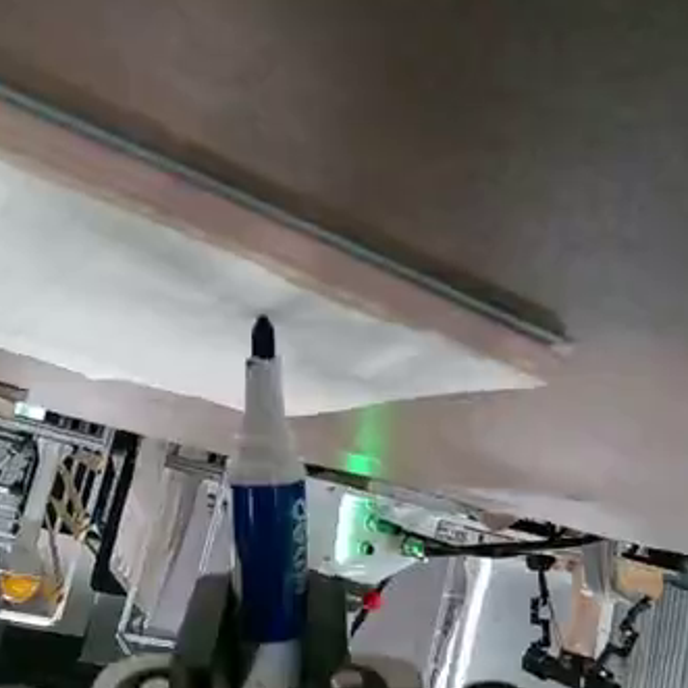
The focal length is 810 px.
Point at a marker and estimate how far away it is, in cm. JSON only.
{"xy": [265, 472], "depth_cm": 14.1}
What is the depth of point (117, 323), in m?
0.184
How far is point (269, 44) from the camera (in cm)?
7.7
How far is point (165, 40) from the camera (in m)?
0.081
